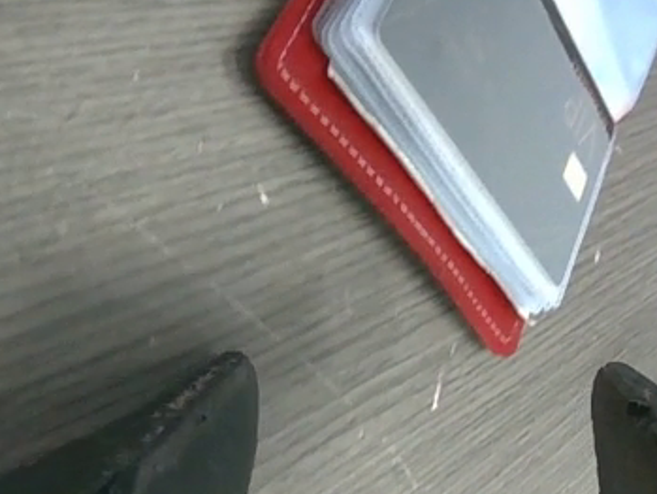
### How much distance separates the camera from point (328, 257) in inches?
~6.5 in

### Tell me the distance from the viewpoint to point (601, 225). Measure in inches.
~9.4 in

### From this vantage point, how far off is point (415, 417) in inches?
~7.5 in

### Find the distance between point (556, 342) and point (336, 157). Measure in inches.
~4.1 in

### Which of these is closer to the viewer: point (556, 342) or point (144, 378)?
Point (144, 378)

### Can you measure point (287, 146) to point (328, 257) in inches?
~1.0 in

### Distance of point (287, 146) from the lens in inches?
~6.1 in

### How far from the camera would you say point (336, 157) is in inches?
~6.2 in

